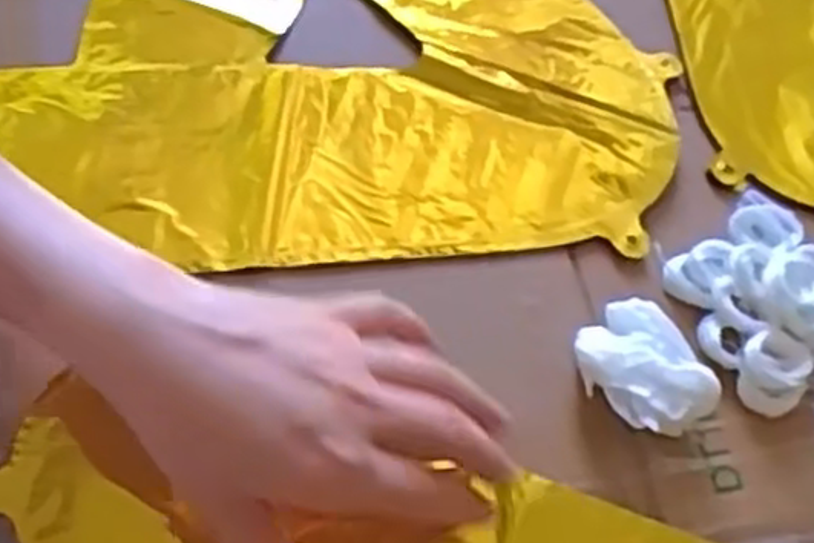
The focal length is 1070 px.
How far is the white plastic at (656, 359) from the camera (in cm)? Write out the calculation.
Opposite edges: (606, 305), (699, 421)
Actual size ≈ 6.1 cm
Size in pixels = sqrt((699 - 606)^2 + (421 - 305)^2) = 149 px
Depth = focal length * actual size / size in pixels = 1070 * 6.1 / 149 = 43.8 cm
